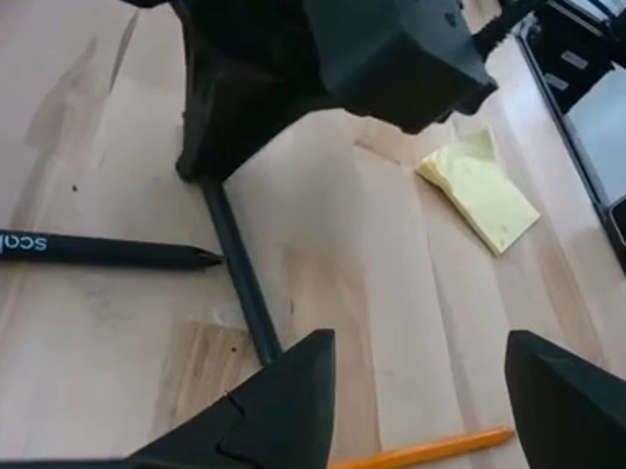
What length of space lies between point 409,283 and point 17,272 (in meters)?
0.173

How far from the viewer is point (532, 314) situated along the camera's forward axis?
29.9cm

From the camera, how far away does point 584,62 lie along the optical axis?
0.713 meters

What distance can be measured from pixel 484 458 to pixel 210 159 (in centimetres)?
17.9

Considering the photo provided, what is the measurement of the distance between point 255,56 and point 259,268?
3.59 inches

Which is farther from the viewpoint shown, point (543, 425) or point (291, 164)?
point (291, 164)

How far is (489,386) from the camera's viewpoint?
0.252 metres

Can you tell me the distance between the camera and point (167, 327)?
21.0 centimetres

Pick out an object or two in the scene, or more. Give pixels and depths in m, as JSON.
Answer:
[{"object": "orange pencil", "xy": [419, 450], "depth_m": 0.208}, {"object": "pen", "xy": [241, 288], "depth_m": 0.225}]

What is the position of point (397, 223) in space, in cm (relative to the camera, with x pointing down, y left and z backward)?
(-0.6, -4.9, -30.2)

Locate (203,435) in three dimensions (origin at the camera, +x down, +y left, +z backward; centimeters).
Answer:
(2.4, 1.3, -6.4)

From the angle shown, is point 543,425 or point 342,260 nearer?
point 543,425

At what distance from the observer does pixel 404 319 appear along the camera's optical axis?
0.259 meters

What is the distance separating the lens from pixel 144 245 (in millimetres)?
215

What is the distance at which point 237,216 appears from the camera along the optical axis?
25.4 cm

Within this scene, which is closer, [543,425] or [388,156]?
[543,425]

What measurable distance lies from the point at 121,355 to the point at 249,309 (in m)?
0.050

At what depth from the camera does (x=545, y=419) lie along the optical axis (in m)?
0.081
